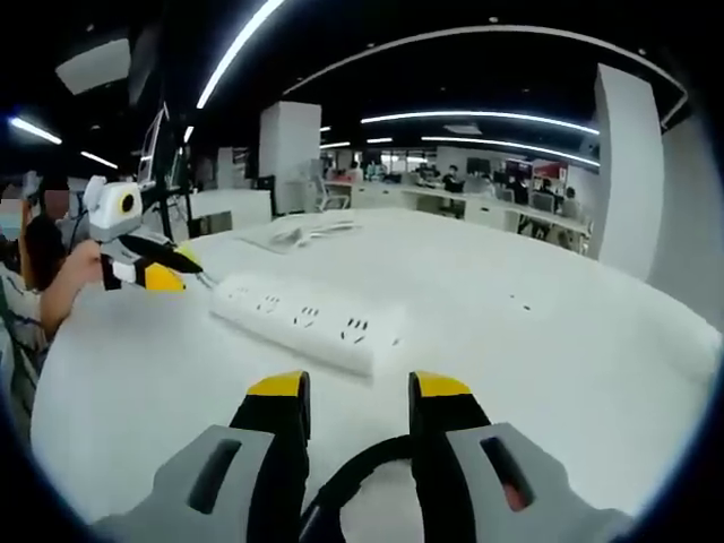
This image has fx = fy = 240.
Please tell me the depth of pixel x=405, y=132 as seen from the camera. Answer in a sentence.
Looking through the camera, pixel x=405, y=132 is about 4779 mm away.
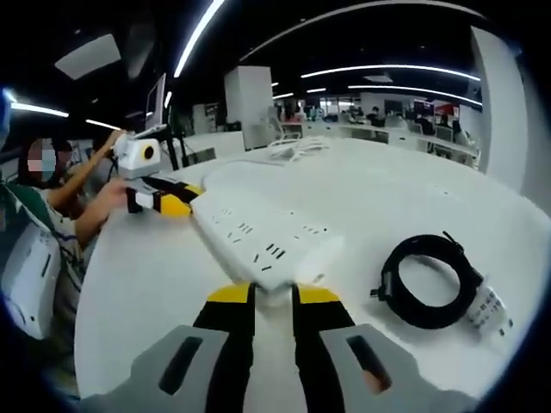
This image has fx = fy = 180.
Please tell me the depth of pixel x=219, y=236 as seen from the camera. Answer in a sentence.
Looking through the camera, pixel x=219, y=236 is about 172 mm away.
